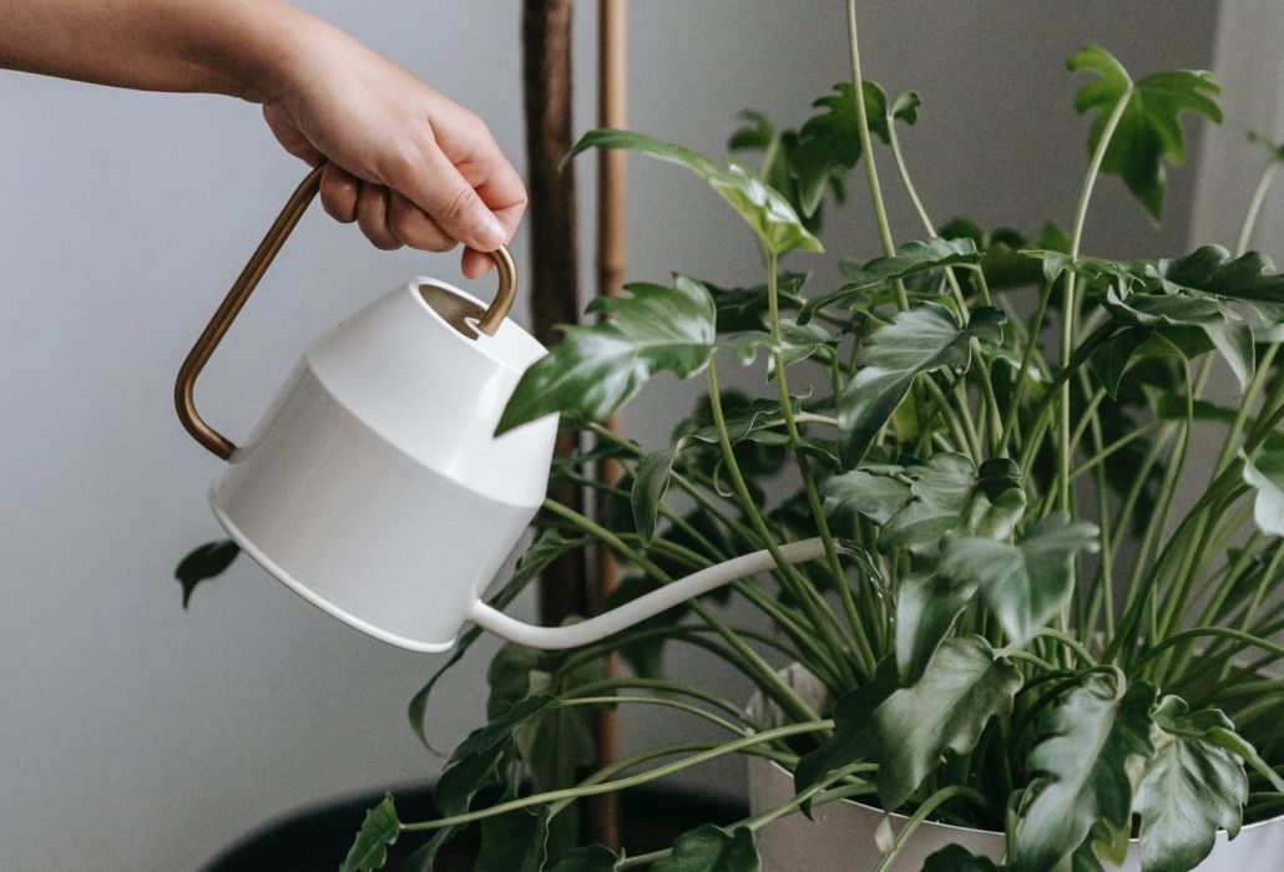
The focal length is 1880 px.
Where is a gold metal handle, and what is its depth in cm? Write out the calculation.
Position in the image: (248, 288)
Edges: (178, 369), (503, 247)
Apparent size = √((503 - 178)² + (369 - 247)²) = 347 px
Physical size ≈ 16.1 cm
Distance = focal length × physical size / apparent size = 1880 × 16.1 / 347 = 87.2 cm
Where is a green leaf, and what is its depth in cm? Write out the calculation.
Position in the image: (721, 181)
Edges: (597, 130), (820, 248)
Apparent size = √((820 - 597)² + (248 - 130)²) = 252 px
Physical size ≈ 10.0 cm
Distance = focal length × physical size / apparent size = 1880 × 10.0 / 252 = 74.6 cm
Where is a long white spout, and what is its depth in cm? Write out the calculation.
Position in the image: (642, 603)
Edges: (480, 625), (822, 549)
Apparent size = √((822 - 480)² + (625 - 549)²) = 350 px
Physical size ≈ 16.0 cm
Distance = focal length × physical size / apparent size = 1880 × 16.0 / 350 = 85.9 cm
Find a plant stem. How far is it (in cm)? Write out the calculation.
Position in the image: (623, 781)
Edges: (403, 831), (830, 724)
Apparent size = √((830 - 403)² + (831 - 724)²) = 440 px
Physical size ≈ 20.3 cm
Distance = focal length × physical size / apparent size = 1880 × 20.3 / 440 = 86.7 cm
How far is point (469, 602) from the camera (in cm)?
84.3
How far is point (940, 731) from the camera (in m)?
0.77
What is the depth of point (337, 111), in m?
0.87
